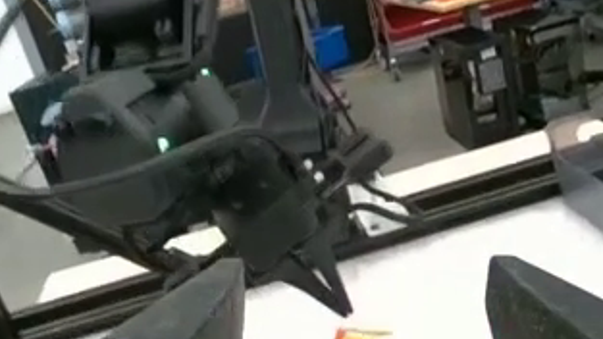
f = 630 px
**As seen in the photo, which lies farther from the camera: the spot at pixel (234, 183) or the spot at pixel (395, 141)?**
spot at pixel (395, 141)

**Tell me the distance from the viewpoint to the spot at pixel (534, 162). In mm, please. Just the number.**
682

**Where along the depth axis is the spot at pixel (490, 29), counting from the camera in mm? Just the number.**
2902

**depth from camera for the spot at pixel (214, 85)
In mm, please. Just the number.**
381

